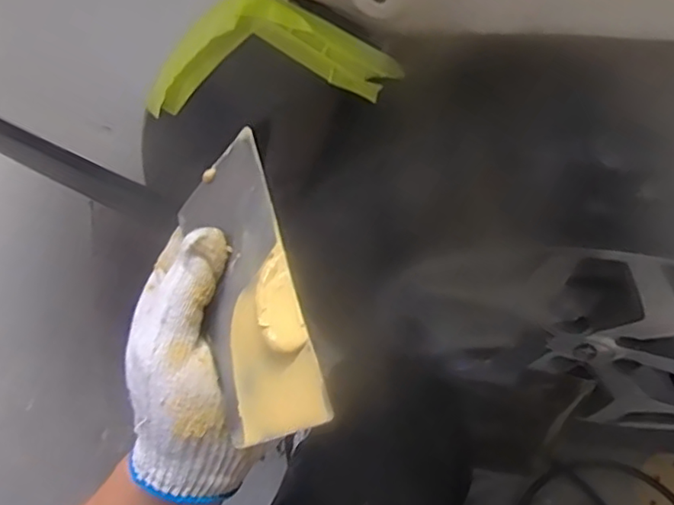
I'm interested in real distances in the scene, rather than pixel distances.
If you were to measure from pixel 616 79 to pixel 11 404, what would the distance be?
1006 mm

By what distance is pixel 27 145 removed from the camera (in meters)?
0.742

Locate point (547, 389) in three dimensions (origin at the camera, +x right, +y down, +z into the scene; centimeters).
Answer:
(26.0, 16.9, 75.7)

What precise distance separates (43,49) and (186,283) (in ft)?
4.034

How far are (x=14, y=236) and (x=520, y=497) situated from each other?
960mm

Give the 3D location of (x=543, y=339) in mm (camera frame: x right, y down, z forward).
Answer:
(228, 96, 679)

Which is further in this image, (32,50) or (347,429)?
(32,50)

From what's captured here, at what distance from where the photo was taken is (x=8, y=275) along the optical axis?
1082mm

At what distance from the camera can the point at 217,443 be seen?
31.8 cm

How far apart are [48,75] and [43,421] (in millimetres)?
764

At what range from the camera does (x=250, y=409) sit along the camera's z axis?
294 mm

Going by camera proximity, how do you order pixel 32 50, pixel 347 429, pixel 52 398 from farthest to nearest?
pixel 32 50 > pixel 52 398 > pixel 347 429

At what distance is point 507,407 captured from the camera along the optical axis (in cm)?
79.2

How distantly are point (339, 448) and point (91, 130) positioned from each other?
107.8cm

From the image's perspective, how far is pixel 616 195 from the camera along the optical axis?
405mm

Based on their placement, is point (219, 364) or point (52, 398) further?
point (52, 398)

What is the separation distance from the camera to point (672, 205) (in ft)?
1.275

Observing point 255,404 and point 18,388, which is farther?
point 18,388

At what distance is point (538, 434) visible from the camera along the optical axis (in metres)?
0.827

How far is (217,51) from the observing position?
1.134ft

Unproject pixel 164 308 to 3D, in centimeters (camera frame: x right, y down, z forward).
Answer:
(-8.4, 2.8, 29.6)

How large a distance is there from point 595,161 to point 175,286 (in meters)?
0.277

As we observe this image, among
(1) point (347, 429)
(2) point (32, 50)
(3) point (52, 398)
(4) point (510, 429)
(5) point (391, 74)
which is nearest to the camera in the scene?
(5) point (391, 74)
